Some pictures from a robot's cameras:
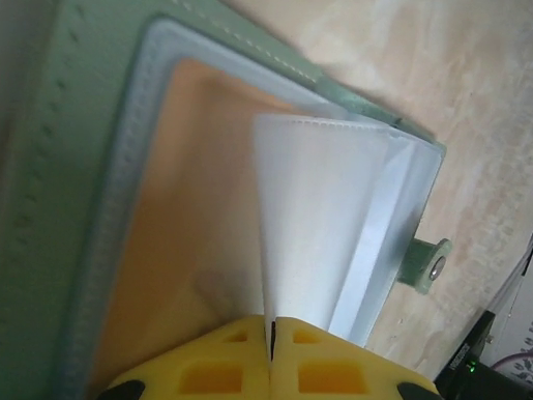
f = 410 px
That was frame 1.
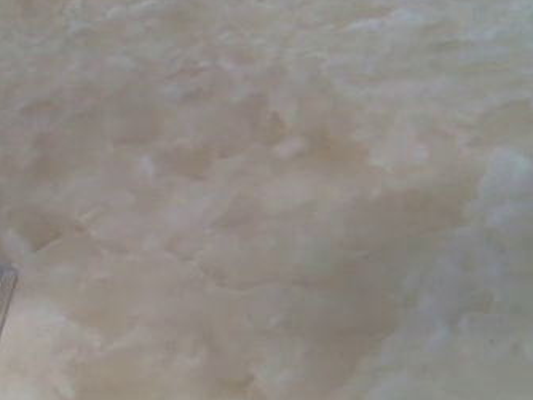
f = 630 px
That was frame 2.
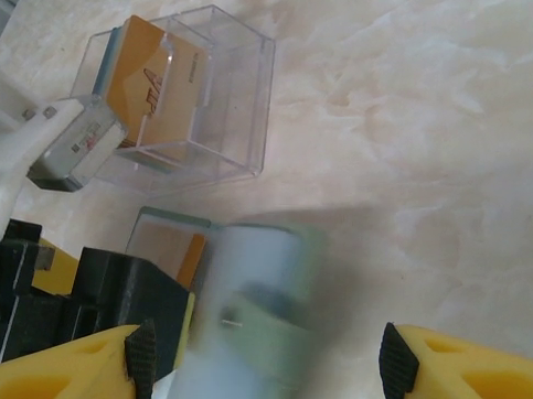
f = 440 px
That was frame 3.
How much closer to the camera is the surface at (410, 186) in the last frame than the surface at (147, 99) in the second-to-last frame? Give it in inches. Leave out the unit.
7.0
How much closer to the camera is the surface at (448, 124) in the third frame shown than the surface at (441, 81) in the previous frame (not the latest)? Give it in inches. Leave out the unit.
5.5
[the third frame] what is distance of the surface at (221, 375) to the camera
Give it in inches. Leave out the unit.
7.6
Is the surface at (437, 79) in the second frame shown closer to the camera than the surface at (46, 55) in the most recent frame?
yes
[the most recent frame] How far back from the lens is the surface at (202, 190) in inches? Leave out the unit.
10.9
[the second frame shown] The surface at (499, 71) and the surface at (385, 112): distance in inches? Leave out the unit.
2.4
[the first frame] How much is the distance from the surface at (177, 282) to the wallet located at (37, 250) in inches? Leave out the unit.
1.1
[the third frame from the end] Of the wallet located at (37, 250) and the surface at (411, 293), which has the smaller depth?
wallet located at (37, 250)
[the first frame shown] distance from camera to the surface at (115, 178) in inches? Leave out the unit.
2.5
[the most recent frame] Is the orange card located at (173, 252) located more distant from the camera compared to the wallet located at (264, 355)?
yes
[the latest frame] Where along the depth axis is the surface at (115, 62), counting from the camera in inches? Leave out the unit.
10.0
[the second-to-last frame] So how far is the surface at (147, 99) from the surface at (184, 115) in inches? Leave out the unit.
1.2
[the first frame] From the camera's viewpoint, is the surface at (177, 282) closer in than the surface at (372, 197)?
yes
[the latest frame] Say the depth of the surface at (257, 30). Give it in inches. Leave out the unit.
12.2
